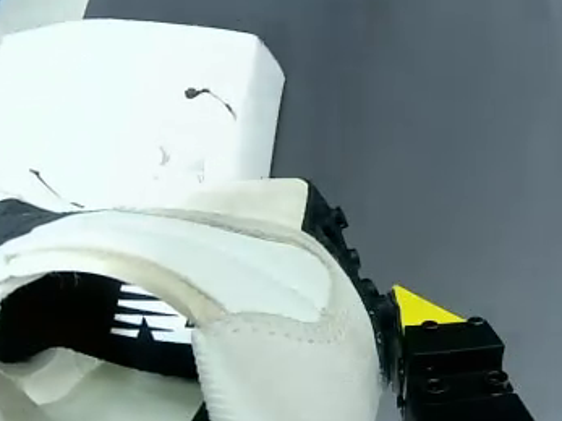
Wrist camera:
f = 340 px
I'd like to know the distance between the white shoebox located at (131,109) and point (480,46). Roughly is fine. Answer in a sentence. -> Taking depth into account, the white shoebox located at (131,109) and point (480,46) are 0.35 meters apart.
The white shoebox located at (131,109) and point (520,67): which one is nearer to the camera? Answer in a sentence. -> Out of the white shoebox located at (131,109) and point (520,67), closest to the camera is the white shoebox located at (131,109).
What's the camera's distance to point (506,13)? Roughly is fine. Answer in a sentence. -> Point (506,13) appears at a camera distance of 0.28 meters.
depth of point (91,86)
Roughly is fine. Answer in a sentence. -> Point (91,86) lies at roughly 0.23 meters from the camera.
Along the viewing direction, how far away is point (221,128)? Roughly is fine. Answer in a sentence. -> The camera is separated from point (221,128) by 0.22 meters.
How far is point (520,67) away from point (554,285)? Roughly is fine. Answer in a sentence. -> From point (520,67) to point (554,285) it is 0.28 meters.
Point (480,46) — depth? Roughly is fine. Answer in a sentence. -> Relative to the camera, point (480,46) sits at a depth of 0.29 meters.
